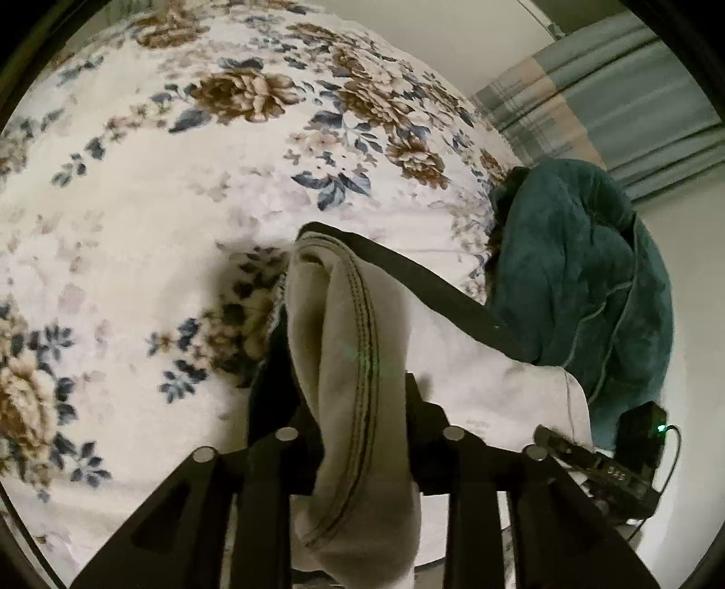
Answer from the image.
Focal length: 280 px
Q: Point (337, 387) closer than point (379, 177)? True or false?
A: true
Q: Point (333, 360) closer than point (529, 367)? True or false?
A: true
Q: Point (492, 127) closer than point (461, 185)? True or false?
A: false
Q: Please report the distance between the lens and point (153, 183). [centimetres] Roughly is fine. Just the number.
A: 21
